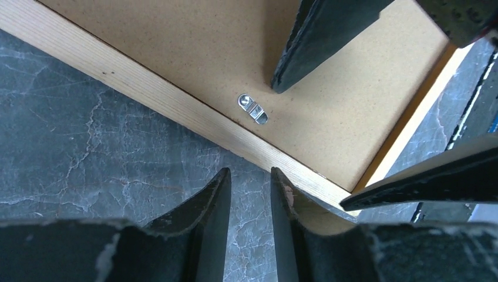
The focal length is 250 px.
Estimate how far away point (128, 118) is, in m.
0.132
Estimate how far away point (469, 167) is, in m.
0.070
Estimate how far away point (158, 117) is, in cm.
13.8
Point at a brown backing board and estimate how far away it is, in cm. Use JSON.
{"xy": [208, 43], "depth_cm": 12.7}
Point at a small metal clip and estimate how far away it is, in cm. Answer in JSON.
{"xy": [251, 107], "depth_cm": 14.7}
